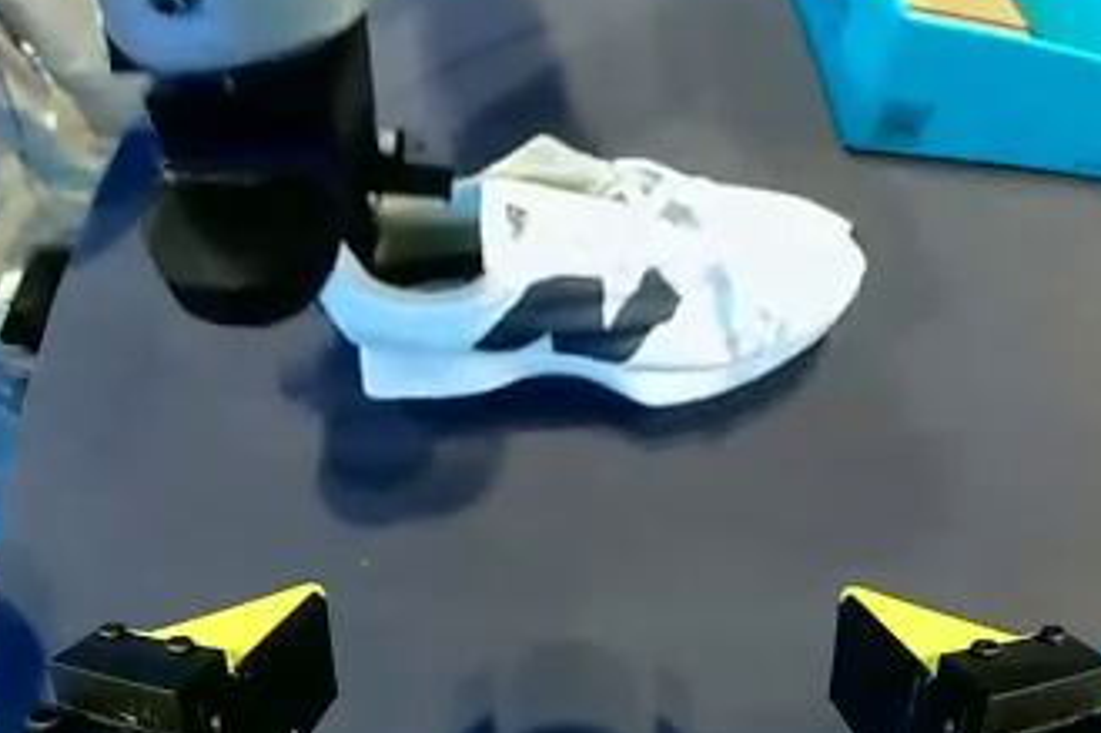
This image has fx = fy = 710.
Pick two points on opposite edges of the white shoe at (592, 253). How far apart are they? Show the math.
Actual size ~ 11.4 cm
Edge pixels: (588, 384), (596, 160)
Size in the image = sqrt((596 - 588)**2 + (384 - 160)**2) = 224 px
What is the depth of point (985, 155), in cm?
51.7
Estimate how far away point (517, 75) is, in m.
0.560
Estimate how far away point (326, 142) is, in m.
0.214
